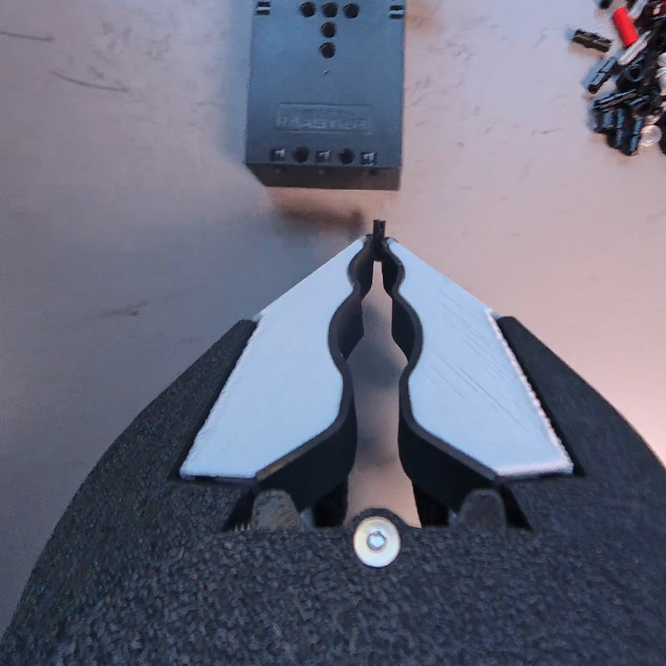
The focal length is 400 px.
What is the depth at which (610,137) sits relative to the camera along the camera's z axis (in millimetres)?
146

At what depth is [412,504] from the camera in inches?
6.40

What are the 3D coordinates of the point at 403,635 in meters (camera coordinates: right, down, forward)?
(0.008, 0.032, 0.048)

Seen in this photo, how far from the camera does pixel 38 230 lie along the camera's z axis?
0.586 ft

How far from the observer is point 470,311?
0.095 m

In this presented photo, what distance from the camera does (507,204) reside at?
0.153 meters

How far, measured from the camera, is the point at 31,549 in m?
0.182

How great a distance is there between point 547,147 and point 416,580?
0.545 feet

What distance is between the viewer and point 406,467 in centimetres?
8.1

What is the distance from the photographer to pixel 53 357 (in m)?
0.179

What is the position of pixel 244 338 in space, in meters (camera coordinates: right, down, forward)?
(-0.018, 0.000, 0.094)

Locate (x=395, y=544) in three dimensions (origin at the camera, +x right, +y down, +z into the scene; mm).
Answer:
(9, 27, 55)

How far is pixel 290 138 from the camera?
139mm

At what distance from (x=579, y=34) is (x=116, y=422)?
0.246 metres
